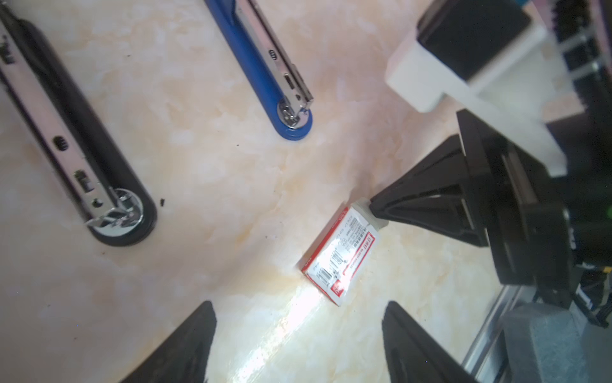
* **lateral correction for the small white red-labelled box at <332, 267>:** Right by 3.1 cm
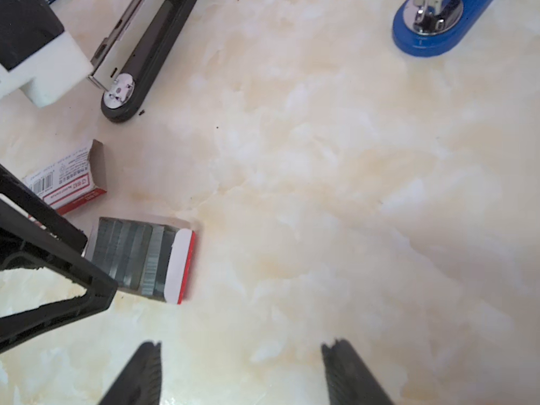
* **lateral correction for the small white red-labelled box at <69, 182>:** Left by 12.0 cm
